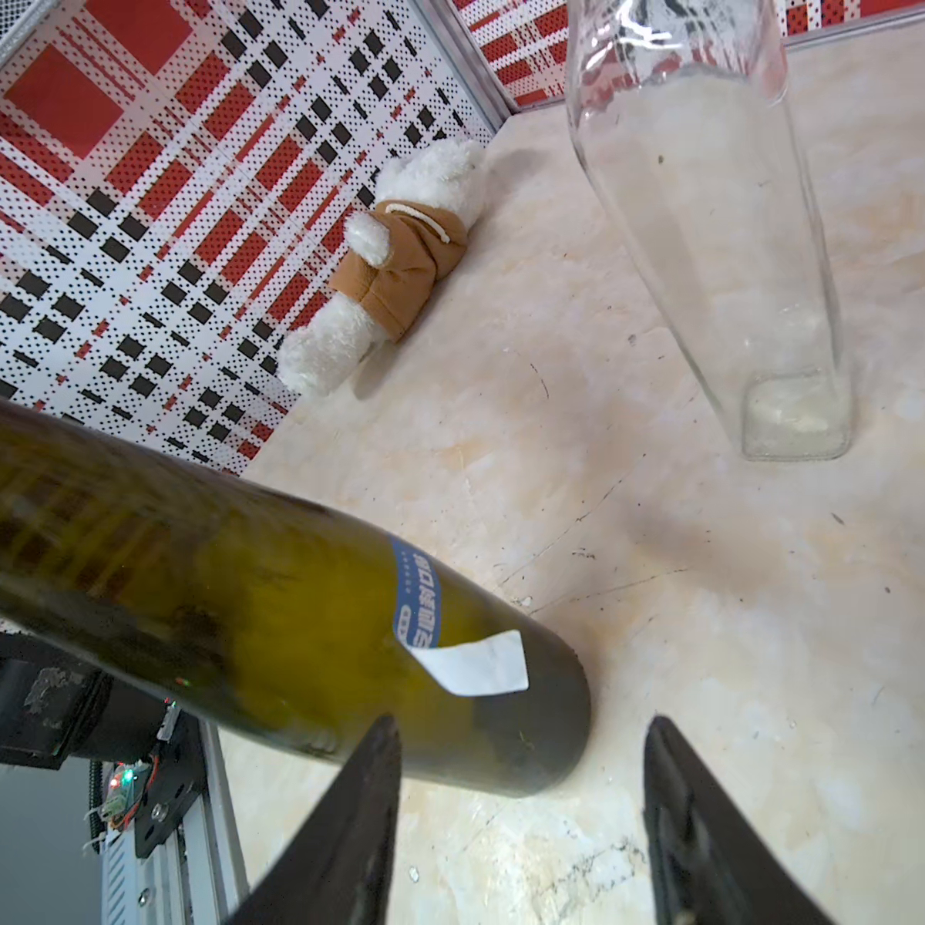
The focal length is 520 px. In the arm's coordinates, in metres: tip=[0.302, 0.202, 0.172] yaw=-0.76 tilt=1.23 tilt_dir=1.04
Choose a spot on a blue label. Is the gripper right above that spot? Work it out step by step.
Blue label: at (415, 621)
Going straight down, the gripper lands at: (744, 844)
Gap right in the picture ≈ -0.059 m
Gap up in the picture ≈ 0.047 m
Picture right, in the arm's axes = (cos(yaw), sin(yaw)) = (cos(-0.76), sin(-0.76)) = (0.725, -0.689)
Picture up, in the arm's axes = (-sin(yaw), cos(yaw)) = (0.689, 0.725)
Move = gap right × picture right + gap up × picture up = -0.059 × (0.725, -0.689) + 0.047 × (0.689, 0.725) = (-0.010, 0.075) m
New position = tip + move = (0.302, 0.202) + (-0.010, 0.075) = (0.292, 0.277) m
Length of the move = √((-0.010)² + 0.075²) = 0.076 m
Lined up (within 0.02 m)? 0.076 ≥ 0.02, so no
